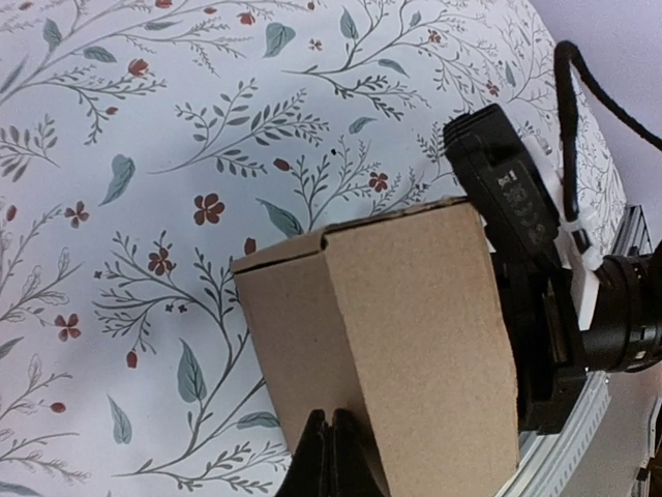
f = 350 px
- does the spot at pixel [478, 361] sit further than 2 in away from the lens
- Yes
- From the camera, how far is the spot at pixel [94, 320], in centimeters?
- 14.1 cm
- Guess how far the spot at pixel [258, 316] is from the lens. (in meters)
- 0.147 m
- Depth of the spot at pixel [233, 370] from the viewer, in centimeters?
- 16.6 cm
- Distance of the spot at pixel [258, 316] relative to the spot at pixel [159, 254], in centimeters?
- 5.9 cm
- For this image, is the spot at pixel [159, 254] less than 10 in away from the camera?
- Yes
